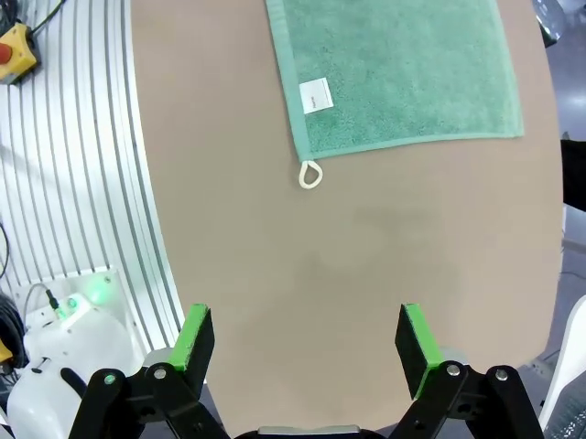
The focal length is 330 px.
Prompt: Guess how far the spot at (240, 202) is from the lens. Give it in centimetres.
Response: 35.1

Prompt: depth from camera for the spot at (311, 426)
Give it in centimetres.
Response: 42.1

Prompt: depth of the spot at (343, 273)
Give it in centimetres.
Response: 38.3

Prompt: How far apart, point to point, are the spot at (315, 297) and the spot at (78, 136)? Give it in centimetres.
Response: 42.5

Prompt: The spot at (78, 136) closer than the spot at (427, 142)?
Response: No.

Prompt: Guess how far the spot at (315, 297) is from the lens. Give it in centimetres.
Response: 38.3

Prompt: Tell me how far it is between the spot at (240, 202) and the spot at (343, 273). Give it in centimetres.
Response: 14.5

